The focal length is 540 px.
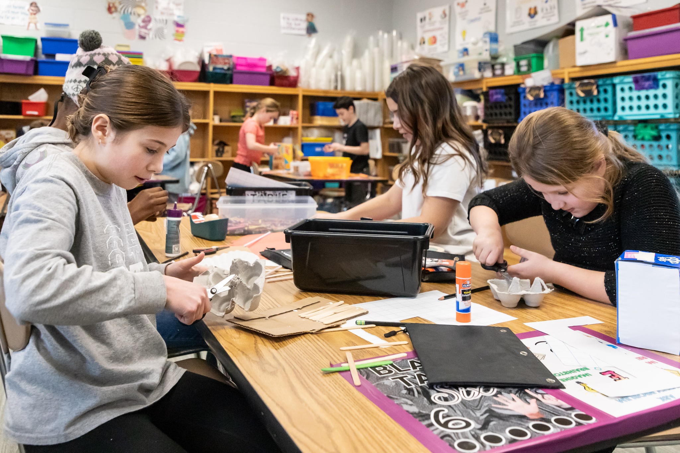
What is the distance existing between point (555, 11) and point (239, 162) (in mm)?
3310

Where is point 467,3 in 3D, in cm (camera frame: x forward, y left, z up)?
(580, -138, 241)

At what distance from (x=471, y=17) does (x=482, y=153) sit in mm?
4190

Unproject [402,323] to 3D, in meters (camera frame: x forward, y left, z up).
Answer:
(1.12, -0.13, -0.20)

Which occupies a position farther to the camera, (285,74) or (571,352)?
(285,74)

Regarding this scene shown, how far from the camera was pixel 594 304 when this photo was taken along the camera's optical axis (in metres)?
1.30

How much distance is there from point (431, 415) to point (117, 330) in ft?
2.02

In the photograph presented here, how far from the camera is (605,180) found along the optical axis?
1333 millimetres

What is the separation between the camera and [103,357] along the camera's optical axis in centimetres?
97

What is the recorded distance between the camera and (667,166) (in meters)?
3.24

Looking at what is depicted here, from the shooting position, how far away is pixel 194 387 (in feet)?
3.61

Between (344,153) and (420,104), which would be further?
(344,153)

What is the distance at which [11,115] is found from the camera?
18.0ft

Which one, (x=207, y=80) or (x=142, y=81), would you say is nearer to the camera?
(x=142, y=81)

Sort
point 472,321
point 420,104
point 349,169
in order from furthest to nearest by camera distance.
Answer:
1. point 349,169
2. point 420,104
3. point 472,321

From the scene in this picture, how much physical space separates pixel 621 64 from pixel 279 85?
3910 millimetres

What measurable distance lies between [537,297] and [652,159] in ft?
8.61

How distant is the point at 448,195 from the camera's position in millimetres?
1950

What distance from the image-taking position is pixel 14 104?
18.0 feet

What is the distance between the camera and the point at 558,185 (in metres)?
1.30

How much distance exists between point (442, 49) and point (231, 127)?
106 inches

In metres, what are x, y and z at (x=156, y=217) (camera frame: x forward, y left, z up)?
(2.69, 0.92, 0.04)

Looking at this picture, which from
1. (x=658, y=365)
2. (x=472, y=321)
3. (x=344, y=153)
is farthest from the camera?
(x=344, y=153)
